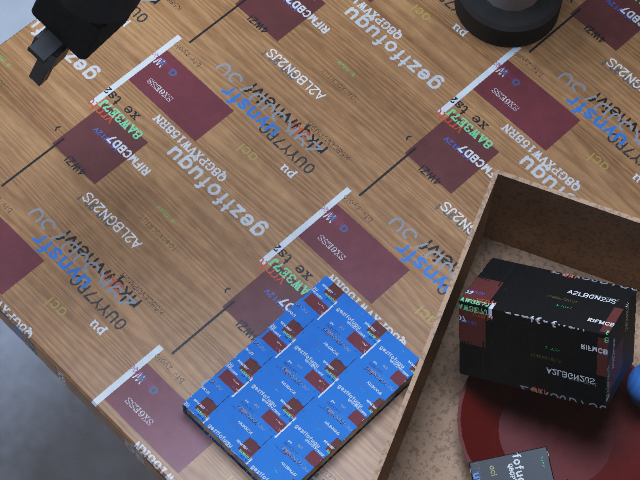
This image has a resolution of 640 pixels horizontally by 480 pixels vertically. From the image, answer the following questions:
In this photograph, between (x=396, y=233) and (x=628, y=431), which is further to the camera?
(x=396, y=233)

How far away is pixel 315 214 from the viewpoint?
5.460ft

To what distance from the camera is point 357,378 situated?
5.132 feet

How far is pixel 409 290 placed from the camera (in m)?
1.63

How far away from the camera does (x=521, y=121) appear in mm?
1721

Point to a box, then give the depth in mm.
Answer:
[547, 332], 1471 mm

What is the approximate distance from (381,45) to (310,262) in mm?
255

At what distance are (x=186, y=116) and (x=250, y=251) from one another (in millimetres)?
161

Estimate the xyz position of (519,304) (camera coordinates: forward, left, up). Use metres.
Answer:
(1.489, -0.169, -0.055)

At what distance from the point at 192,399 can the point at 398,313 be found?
0.689ft

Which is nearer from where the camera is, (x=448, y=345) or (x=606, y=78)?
(x=448, y=345)

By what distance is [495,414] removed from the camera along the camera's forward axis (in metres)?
1.56

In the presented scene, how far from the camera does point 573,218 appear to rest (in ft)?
5.14

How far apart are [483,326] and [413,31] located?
39.3 centimetres

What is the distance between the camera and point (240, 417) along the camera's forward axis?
154.3 cm

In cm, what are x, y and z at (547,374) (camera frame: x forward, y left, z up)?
(149.3, -19.3, -11.4)

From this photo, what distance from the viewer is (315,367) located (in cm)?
156.8

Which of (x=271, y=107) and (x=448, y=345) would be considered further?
(x=271, y=107)
